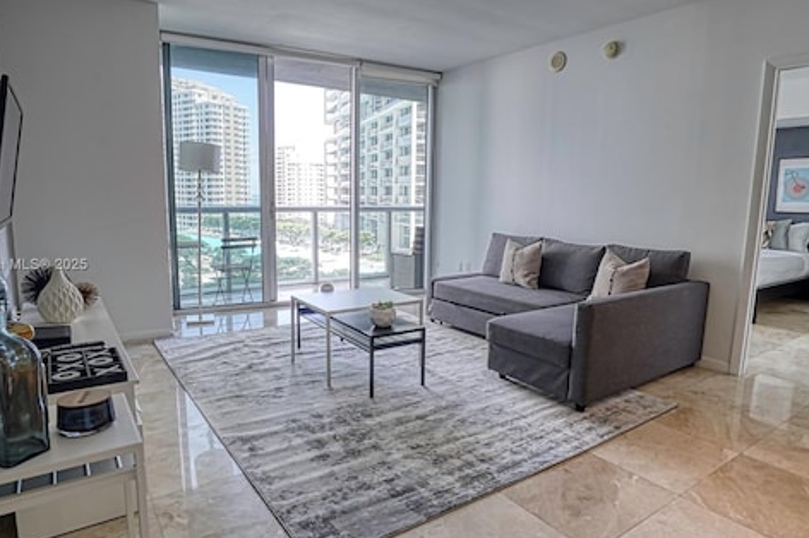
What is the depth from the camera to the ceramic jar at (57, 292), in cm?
245.3
